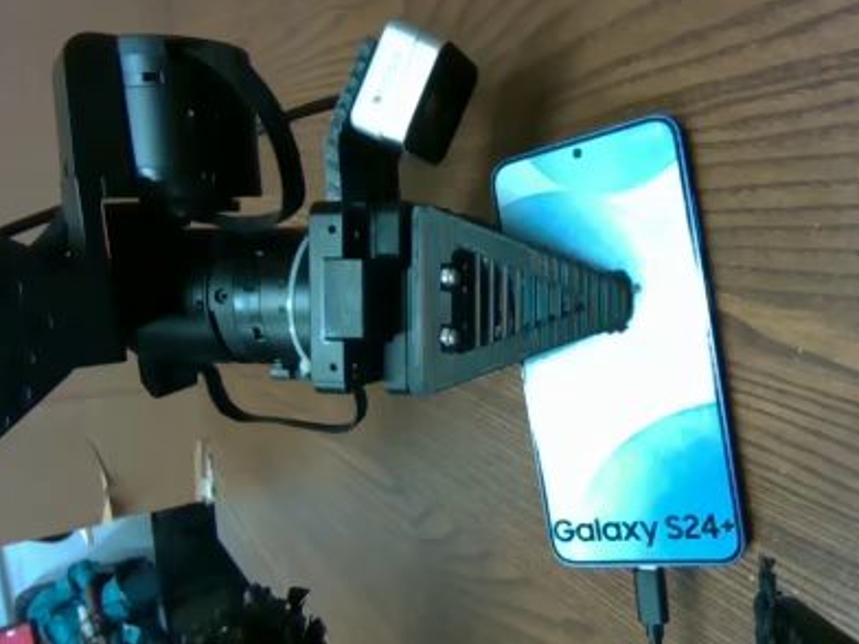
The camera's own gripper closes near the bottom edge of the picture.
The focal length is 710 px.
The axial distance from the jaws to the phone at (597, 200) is 0.20 meters.
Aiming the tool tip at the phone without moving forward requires 0.02 meters to the right and 0.02 meters up.
